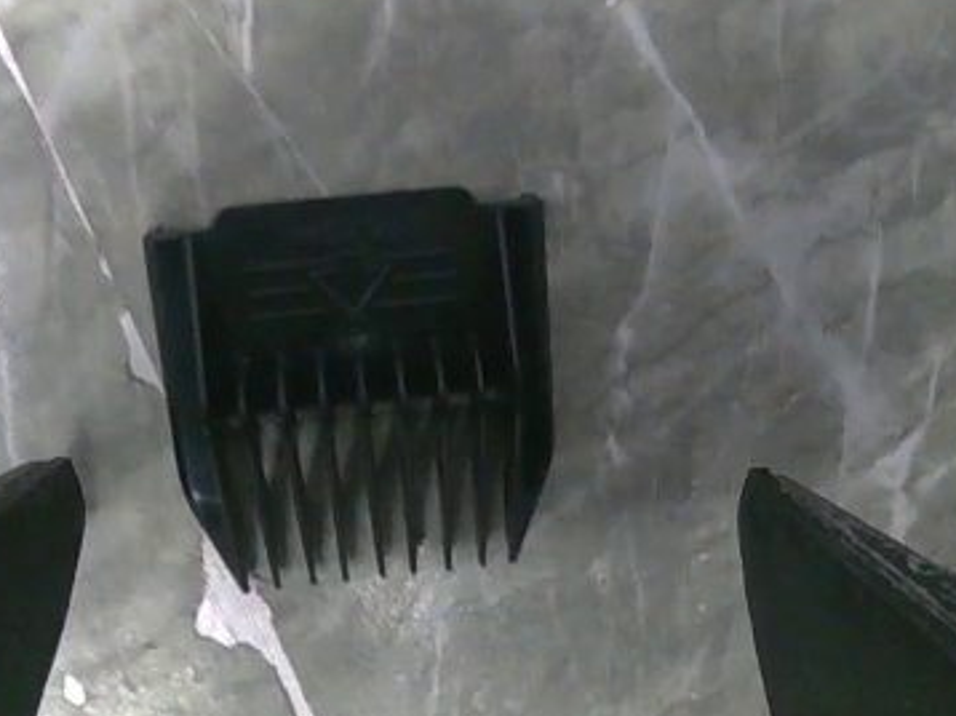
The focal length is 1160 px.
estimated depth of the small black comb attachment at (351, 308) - 14.9 centimetres
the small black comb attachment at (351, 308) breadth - 5.0 centimetres
